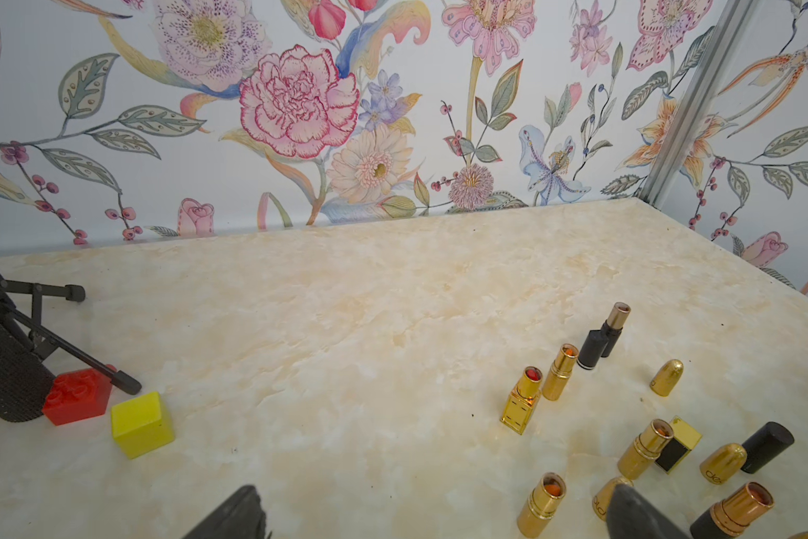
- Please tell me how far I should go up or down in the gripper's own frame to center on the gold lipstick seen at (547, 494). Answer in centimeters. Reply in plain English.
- You'd move 11.4 centimeters down.
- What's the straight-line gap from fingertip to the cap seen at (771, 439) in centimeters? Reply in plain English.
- I estimate 35.3 centimeters.
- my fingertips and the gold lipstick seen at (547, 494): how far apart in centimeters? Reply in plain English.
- That's about 16.0 centimeters.
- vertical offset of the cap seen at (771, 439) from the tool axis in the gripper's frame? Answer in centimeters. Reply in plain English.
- You'd move 14.2 centimeters down.
